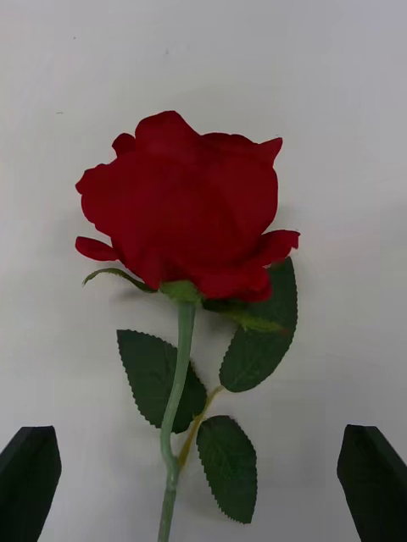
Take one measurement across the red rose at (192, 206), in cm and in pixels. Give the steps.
Actual span ≈ 9.1 cm
Endpoints: (81, 179), (297, 233)
Span in pixels = √((297 − 81)² + (233 − 179)²) = 223 px
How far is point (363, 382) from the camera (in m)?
0.183
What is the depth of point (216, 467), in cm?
17.1
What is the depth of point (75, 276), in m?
0.169
